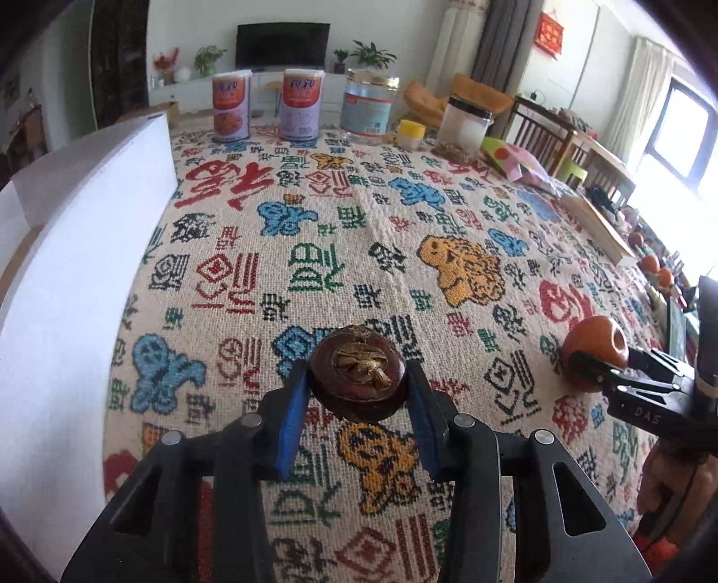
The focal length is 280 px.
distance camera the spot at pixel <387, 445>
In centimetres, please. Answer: 14.4 cm
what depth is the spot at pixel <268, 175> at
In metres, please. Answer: 0.310 m
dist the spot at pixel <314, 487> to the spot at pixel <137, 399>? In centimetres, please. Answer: 12.4 cm
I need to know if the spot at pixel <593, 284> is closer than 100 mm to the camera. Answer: No
